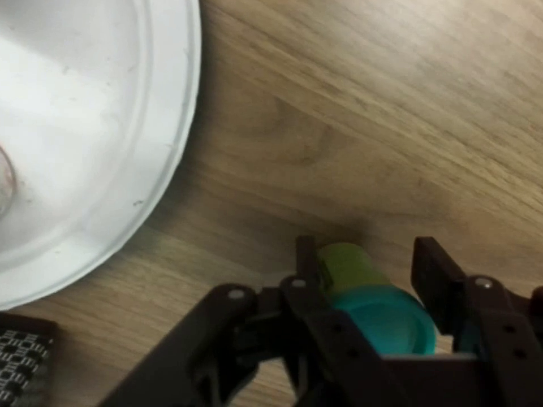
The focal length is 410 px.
In camera coordinates, point (x=246, y=47) has a depth of 0.164 metres.
Along the camera's viewing axis, point (x=509, y=170) is 0.188 metres out.
From the lens, point (x=326, y=83) is about 0.171 metres away.
The z-distance from the camera to point (x=26, y=56) is 0.160 metres.
The real-world distance between point (x=509, y=170) and point (x=531, y=106) is approximately 0.029 metres.
Between point (x=531, y=106) and point (x=166, y=379), the one more in the foreground is point (x=166, y=379).
Point (x=26, y=56) and point (x=246, y=47) sit about 0.082 metres from each other.
